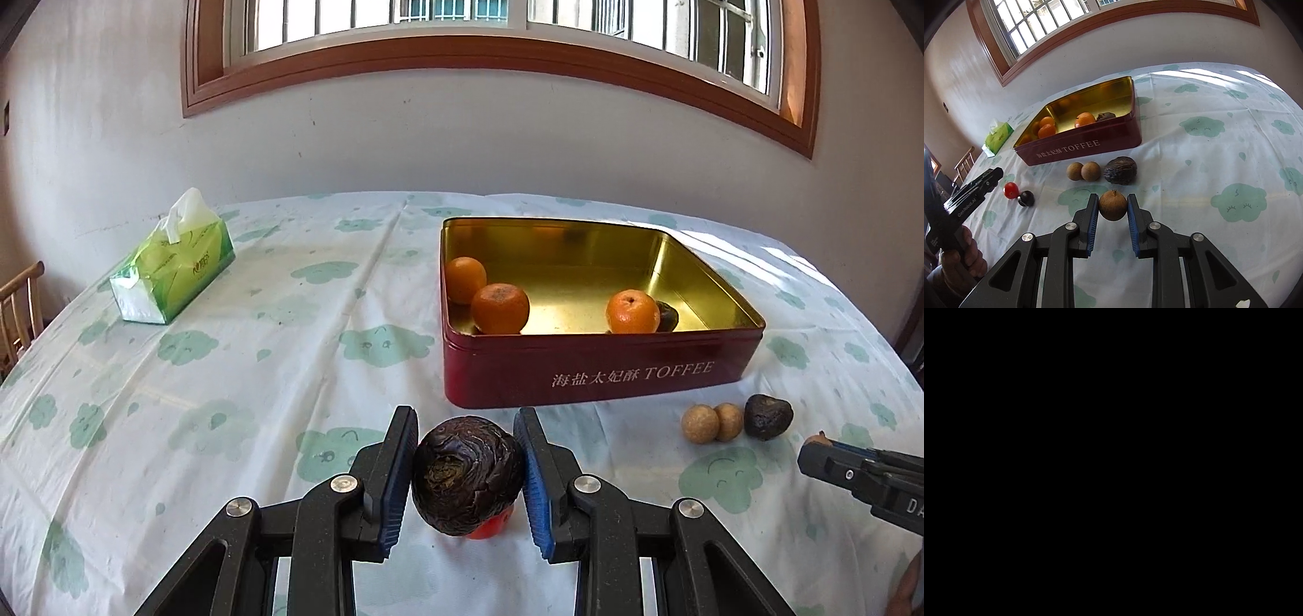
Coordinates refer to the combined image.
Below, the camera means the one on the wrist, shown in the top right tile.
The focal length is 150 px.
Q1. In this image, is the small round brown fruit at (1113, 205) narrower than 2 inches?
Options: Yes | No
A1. Yes

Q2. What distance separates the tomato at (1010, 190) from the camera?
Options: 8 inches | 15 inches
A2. 8 inches

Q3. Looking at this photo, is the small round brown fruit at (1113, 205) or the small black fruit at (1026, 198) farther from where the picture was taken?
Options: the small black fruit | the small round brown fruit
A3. the small black fruit

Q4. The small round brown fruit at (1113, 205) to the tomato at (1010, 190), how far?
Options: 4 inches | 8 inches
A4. 8 inches

